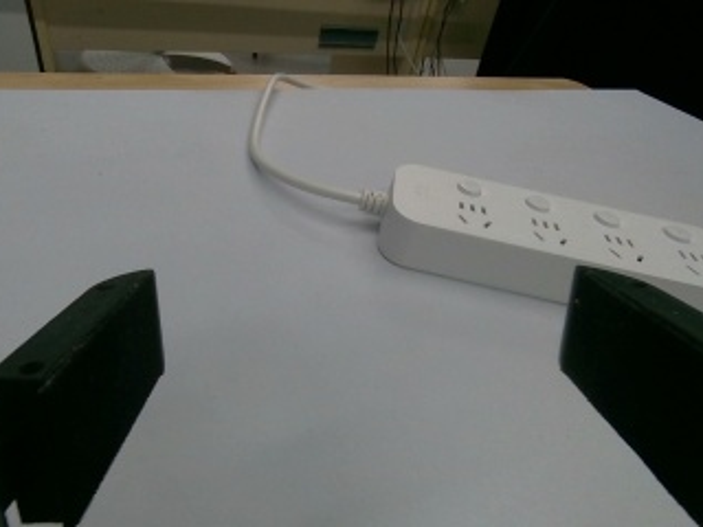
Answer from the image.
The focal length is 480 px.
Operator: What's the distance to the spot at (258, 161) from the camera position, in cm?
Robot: Approx. 31.7 centimeters.
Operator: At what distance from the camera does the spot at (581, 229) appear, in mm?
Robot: Approx. 282 millimeters.
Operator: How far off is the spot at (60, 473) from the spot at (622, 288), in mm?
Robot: Approx. 97 millimeters.
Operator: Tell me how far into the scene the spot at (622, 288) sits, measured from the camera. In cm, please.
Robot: Approx. 9.1 centimeters.
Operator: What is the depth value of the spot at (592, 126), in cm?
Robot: Approx. 52.6 centimeters.
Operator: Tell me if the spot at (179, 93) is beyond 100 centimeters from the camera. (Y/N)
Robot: N.
